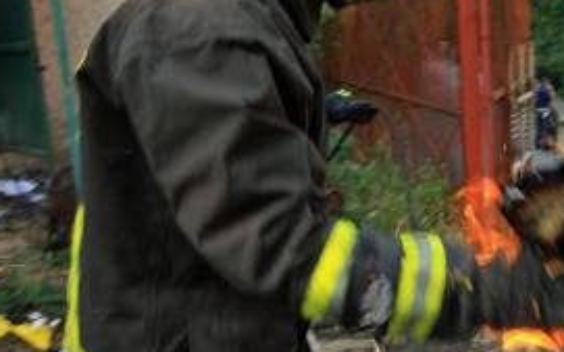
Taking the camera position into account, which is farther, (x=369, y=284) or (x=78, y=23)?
(x=78, y=23)

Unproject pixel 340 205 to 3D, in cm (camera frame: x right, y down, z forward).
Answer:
(32, 16, 440)

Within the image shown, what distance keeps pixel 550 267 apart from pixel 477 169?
12.9ft

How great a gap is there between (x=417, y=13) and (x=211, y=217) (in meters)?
5.00

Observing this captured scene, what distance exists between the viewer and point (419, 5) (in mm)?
5709

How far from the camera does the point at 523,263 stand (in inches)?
47.9

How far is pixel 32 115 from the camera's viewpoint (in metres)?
5.57

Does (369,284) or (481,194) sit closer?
(369,284)

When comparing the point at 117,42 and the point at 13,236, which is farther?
the point at 13,236

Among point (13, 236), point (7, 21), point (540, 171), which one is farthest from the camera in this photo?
point (7, 21)

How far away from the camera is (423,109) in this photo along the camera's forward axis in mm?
5881

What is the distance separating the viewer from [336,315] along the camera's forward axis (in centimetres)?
109

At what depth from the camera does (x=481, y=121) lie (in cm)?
502

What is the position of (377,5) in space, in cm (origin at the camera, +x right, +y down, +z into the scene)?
(80, -146, 651)

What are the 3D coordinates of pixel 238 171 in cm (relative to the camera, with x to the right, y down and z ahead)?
(-6, -1, 104)

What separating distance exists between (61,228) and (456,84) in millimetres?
2766

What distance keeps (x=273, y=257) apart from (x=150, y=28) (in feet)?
1.25

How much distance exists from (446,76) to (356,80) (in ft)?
5.80

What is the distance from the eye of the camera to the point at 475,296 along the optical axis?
1189mm

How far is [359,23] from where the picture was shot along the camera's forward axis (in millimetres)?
6928

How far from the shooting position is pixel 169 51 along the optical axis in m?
1.08

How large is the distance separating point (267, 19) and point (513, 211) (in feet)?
1.85

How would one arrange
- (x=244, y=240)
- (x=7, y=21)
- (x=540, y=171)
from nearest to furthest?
(x=244, y=240) → (x=540, y=171) → (x=7, y=21)
